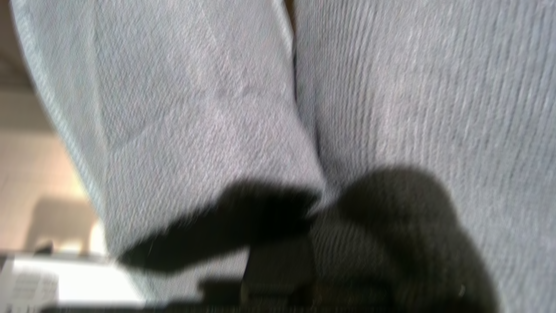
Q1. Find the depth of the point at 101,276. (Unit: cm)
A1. 38.3cm

